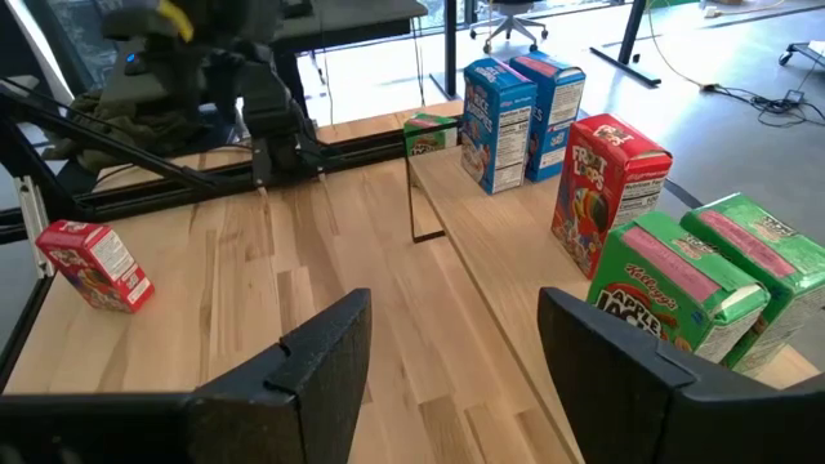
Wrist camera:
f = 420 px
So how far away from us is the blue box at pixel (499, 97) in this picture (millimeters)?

389 millimetres

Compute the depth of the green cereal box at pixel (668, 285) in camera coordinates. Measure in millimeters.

219 millimetres

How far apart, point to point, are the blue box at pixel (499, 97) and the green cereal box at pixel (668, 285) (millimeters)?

236 millimetres

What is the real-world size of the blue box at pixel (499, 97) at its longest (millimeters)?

132 millimetres

